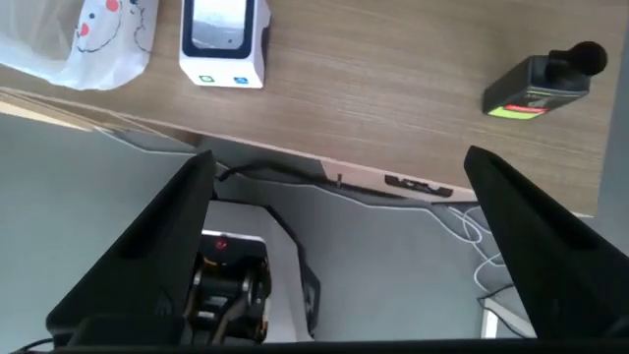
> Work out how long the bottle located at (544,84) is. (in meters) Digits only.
0.142
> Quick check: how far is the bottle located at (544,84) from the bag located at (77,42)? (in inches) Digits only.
19.5
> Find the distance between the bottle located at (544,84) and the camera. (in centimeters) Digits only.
31.3
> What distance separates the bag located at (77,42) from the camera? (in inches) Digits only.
14.0
